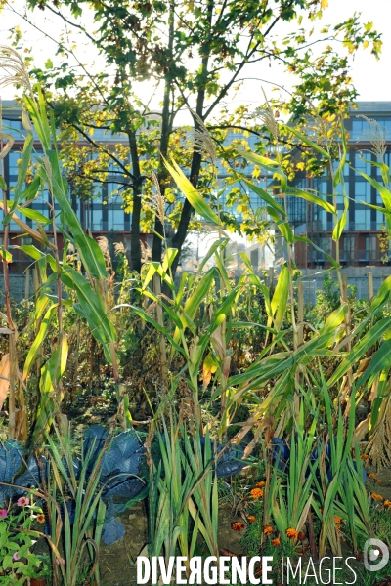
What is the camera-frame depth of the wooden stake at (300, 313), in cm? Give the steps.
Edges: (300, 281), (300, 345)
True size across the line of sight ≈ 38.7 cm
Apparent size = 345 − 281 = 64 px
Focal length ≈ 620 px
Distance from the camera = focal length × true size / apparent size = 620 × 38.7 / 64 = 374.9 cm
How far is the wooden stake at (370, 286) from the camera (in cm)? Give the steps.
Edges: (370, 272), (371, 300)
True size across the line of sight ≈ 22.2 cm
Apparent size = √((371 − 370)² + (300 − 272)²) = 28 px
Distance from the camera = focal length × true size / apparent size = 620 × 22.2 / 28 = 491.6 cm
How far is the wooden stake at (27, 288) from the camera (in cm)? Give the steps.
Edges: (27, 268), (26, 308)
True size across the line of sight ≈ 35.9 cm
Apparent size = √((27 − 26)² + (308 − 268)²) = 40 px
Distance from the camera = focal length × true size / apparent size = 620 × 35.9 / 40 = 556.5 cm
